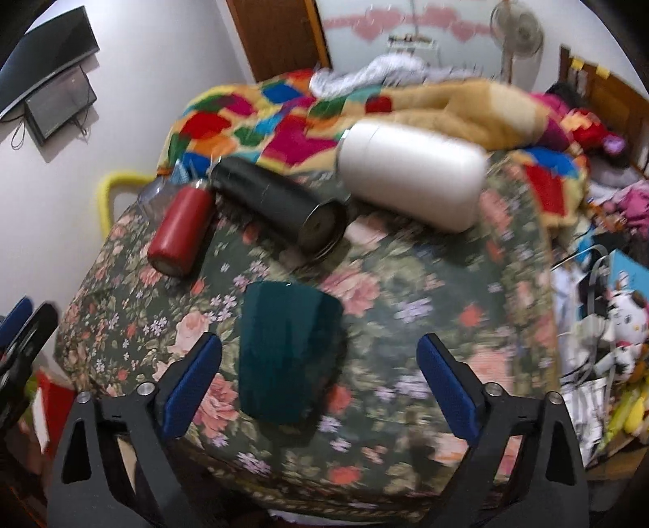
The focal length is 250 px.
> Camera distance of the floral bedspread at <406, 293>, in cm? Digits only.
20.0
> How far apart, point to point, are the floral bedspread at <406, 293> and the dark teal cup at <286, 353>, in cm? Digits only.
11.5
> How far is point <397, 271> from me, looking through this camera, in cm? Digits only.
21.3
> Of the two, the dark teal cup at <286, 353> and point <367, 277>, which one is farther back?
point <367, 277>
